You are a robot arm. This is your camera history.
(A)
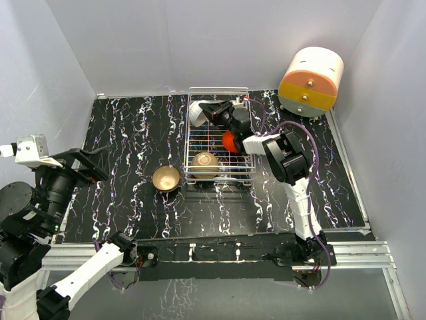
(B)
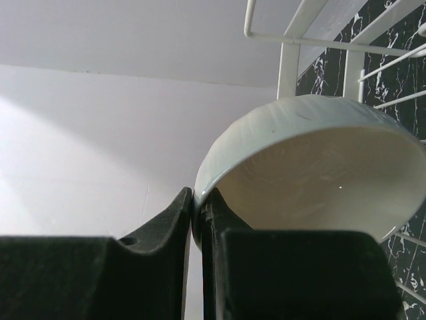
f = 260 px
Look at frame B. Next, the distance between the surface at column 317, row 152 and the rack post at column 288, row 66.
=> 2.9 inches
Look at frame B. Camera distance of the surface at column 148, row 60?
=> 23.6 inches
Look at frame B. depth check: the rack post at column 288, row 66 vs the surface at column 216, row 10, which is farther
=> the surface at column 216, row 10
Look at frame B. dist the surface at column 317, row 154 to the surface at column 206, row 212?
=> 4.0 inches
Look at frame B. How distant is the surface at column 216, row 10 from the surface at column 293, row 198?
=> 12.5 inches
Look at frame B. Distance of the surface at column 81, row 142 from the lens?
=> 27.6 inches
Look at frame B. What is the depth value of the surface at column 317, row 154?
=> 6.9 inches
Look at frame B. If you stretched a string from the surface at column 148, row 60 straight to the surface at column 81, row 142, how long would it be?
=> 11.4 inches
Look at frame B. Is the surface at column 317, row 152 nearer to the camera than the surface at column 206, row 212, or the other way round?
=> the surface at column 206, row 212
